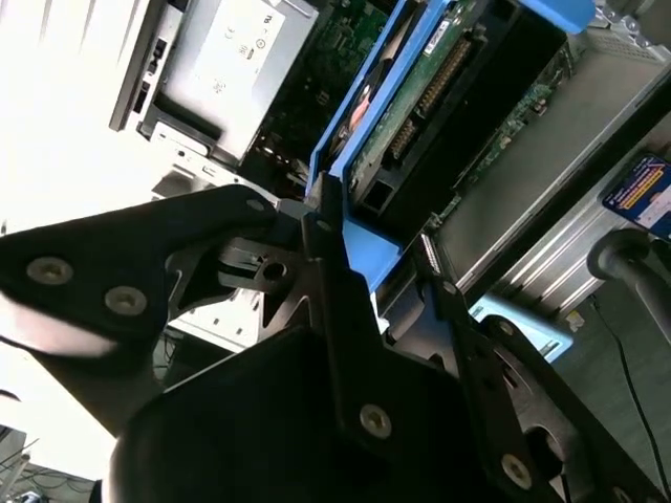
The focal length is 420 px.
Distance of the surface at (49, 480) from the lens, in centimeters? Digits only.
233.5
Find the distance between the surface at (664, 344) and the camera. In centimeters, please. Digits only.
179.3
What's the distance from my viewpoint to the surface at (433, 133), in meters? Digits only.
0.123
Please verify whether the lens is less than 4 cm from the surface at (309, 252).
no
